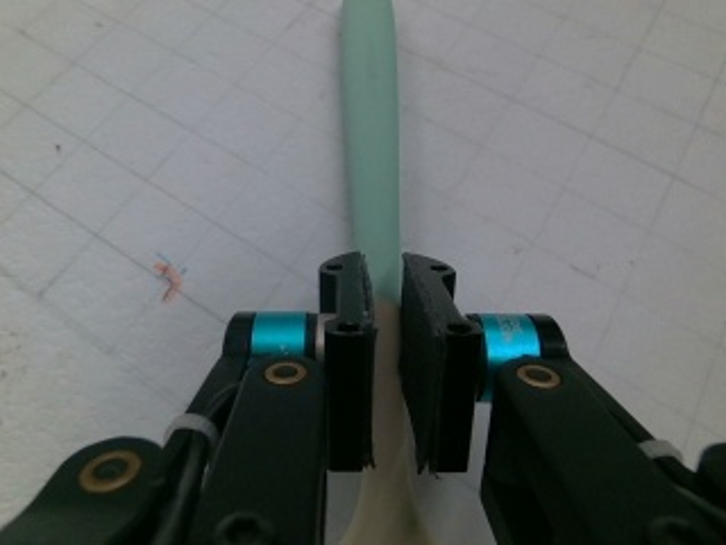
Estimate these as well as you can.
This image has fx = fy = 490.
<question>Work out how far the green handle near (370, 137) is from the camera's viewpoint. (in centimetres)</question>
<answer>13.4 cm</answer>
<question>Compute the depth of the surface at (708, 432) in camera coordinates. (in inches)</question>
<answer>4.4 in</answer>
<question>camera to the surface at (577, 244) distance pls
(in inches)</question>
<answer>5.0 in</answer>
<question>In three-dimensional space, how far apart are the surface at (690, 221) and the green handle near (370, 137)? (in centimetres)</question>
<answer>8.6 cm</answer>
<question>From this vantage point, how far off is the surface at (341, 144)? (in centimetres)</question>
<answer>13.6 cm</answer>
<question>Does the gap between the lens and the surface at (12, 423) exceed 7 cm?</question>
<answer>Yes</answer>
